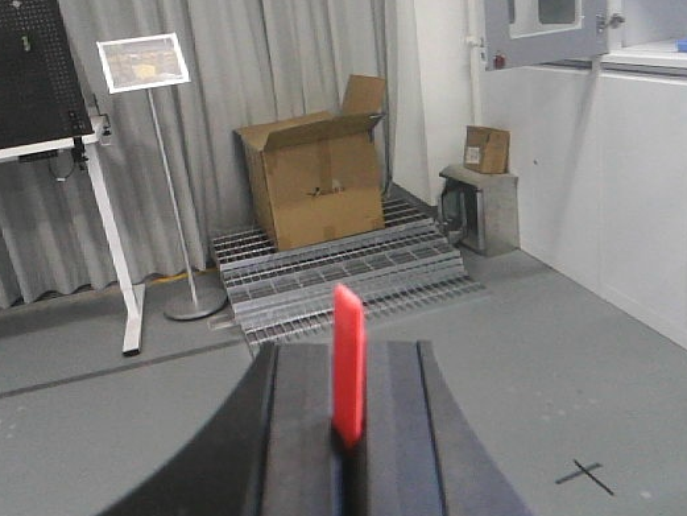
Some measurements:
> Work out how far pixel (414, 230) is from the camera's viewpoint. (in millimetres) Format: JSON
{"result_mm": 2858}
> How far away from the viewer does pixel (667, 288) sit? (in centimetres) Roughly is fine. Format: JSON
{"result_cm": 211}
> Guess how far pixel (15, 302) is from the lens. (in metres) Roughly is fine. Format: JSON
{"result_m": 3.03}
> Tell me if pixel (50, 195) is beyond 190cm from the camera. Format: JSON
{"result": true}
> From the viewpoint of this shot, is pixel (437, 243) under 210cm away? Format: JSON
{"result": false}
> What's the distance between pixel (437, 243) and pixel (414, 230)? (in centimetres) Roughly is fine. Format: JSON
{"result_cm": 13}
